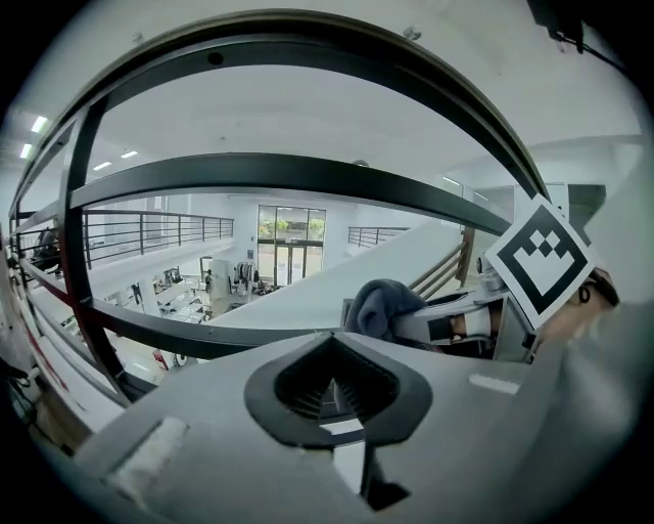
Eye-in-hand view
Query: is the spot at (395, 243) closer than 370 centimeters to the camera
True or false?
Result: True
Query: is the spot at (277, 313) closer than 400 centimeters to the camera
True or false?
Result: True
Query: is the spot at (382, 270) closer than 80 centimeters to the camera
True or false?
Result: False
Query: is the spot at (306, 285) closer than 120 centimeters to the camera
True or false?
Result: False
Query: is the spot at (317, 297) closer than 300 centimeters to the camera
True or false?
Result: True
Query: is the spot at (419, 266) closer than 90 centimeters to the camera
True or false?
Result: False
